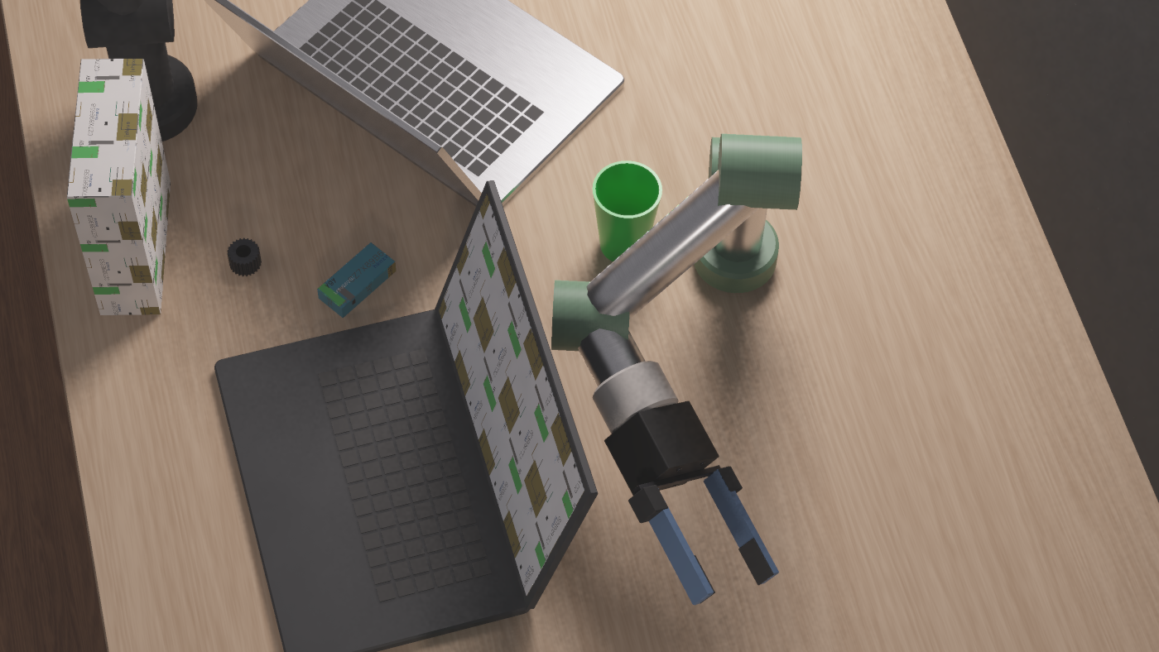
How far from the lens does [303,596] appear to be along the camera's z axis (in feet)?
7.55

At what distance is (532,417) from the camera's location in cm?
224.4

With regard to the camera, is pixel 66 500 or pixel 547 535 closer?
pixel 547 535

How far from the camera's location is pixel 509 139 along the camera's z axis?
2.59 metres

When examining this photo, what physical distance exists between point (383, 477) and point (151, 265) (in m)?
0.32

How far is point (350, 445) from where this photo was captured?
238.7 cm

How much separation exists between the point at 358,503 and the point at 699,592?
37.5cm

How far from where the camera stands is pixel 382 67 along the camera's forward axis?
2634mm

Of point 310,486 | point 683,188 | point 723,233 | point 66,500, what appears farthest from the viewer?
point 66,500

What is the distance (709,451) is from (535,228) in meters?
0.40

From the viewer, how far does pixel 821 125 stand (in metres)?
2.62

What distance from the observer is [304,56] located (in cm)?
239.8

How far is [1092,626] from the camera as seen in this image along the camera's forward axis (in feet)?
7.59

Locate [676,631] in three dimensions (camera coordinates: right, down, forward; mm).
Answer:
(93, 294, 2303)

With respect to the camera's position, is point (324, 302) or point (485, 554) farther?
point (324, 302)

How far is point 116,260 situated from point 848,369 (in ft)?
2.46

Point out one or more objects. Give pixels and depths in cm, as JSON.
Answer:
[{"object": "laptop", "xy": [441, 81], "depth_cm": 262.7}]

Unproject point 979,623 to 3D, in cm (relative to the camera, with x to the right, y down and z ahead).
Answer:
(38.6, 28.7, 231.4)
